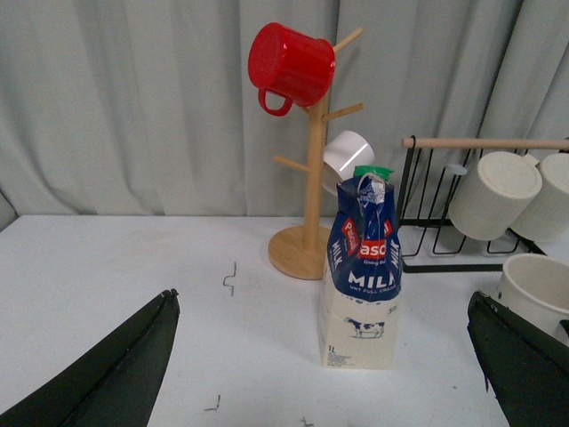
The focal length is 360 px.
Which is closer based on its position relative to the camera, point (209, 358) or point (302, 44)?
point (302, 44)

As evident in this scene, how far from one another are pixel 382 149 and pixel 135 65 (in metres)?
0.367

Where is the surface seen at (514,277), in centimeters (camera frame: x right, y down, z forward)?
(26.7, 6.7, 40.8)

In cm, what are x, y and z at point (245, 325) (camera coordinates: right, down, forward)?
(-4.6, 12.6, 42.3)

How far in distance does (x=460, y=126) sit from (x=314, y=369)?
410 millimetres

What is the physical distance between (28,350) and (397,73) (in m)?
0.559

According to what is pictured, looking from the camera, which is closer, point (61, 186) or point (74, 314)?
point (74, 314)

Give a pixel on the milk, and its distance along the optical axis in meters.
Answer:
(362, 275), 0.294 meters

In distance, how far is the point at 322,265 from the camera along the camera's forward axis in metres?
0.499

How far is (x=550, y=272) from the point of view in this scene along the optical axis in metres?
0.402

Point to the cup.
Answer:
(537, 288)

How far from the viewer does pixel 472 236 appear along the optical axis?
1.579 ft

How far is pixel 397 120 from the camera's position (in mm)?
522

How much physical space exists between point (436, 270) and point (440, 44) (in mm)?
311

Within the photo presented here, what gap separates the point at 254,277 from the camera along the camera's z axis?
1.620ft

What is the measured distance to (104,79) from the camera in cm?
47.3

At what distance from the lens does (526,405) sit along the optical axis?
0.260 feet

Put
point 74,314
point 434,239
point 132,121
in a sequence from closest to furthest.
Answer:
1. point 74,314
2. point 132,121
3. point 434,239

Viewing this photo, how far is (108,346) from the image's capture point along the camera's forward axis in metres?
0.075
